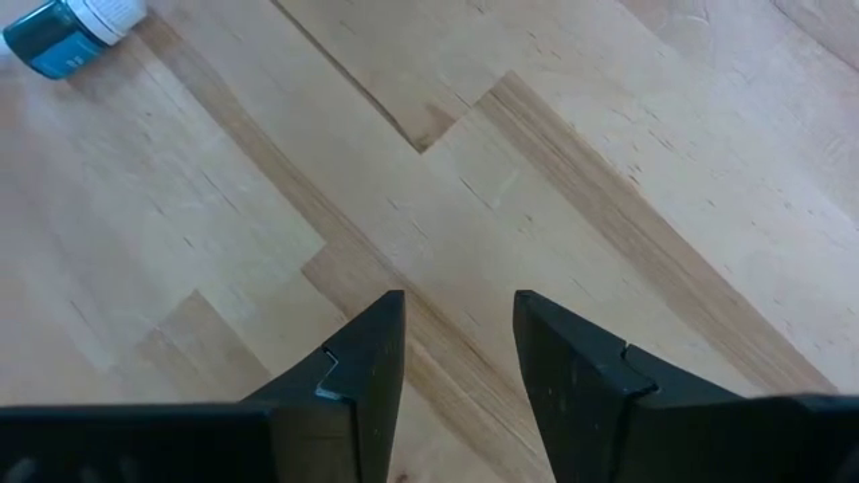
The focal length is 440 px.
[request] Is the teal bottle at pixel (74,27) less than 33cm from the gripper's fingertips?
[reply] Yep
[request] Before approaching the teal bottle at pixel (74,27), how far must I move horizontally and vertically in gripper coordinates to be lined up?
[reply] 12.6cm left, 7.1cm up
